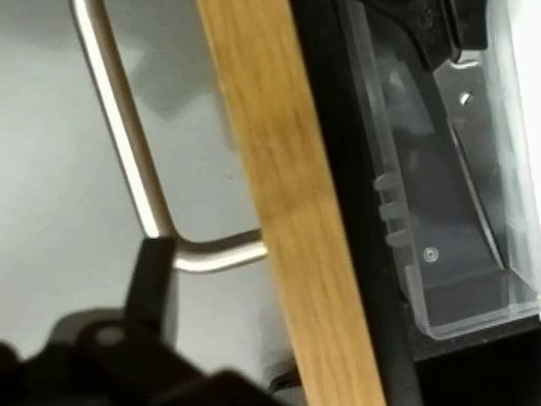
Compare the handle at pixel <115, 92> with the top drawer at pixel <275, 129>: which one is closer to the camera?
the top drawer
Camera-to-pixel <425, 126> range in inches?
9.4 inches
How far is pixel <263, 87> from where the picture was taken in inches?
6.7 inches
